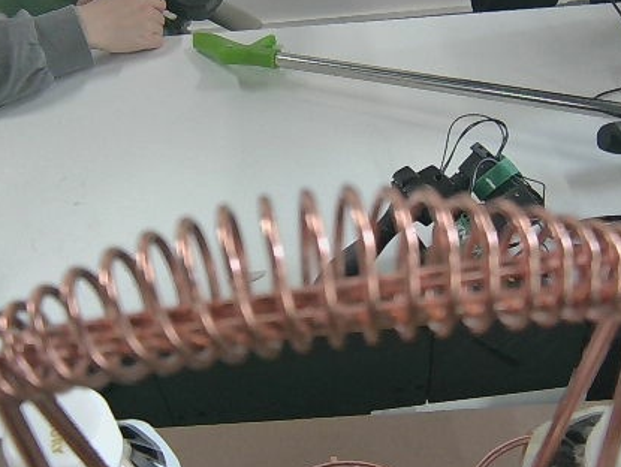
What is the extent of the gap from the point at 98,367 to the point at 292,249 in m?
0.59

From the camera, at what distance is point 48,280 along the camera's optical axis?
26.63 inches

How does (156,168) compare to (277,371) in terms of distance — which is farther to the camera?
(156,168)

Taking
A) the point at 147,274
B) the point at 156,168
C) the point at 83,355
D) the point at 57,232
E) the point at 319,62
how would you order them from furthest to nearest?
the point at 319,62
the point at 156,168
the point at 57,232
the point at 147,274
the point at 83,355

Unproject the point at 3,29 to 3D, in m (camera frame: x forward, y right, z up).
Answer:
(0.871, -0.379, 0.253)

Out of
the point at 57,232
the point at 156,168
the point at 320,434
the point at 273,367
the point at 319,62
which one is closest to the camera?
the point at 320,434

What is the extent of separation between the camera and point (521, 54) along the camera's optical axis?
901 millimetres

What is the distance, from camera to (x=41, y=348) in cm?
9.5

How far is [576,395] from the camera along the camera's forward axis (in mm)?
140

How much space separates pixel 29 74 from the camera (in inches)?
34.68

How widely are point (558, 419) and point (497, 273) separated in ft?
0.23

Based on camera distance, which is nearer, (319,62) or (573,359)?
(573,359)

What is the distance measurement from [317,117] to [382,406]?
0.43 metres

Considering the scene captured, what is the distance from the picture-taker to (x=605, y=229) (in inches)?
3.78

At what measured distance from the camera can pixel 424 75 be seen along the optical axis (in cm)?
79.7

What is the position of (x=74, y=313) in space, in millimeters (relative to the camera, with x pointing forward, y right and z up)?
(98, -33, -11)

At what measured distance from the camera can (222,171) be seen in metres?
0.78

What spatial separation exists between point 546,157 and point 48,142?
1.887 ft

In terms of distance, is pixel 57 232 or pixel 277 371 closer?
pixel 277 371

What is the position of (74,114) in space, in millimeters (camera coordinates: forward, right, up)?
(874, -294, 148)

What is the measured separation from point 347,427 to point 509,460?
97 millimetres

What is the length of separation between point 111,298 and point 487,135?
73.1 cm

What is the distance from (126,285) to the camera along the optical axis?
0.66 m
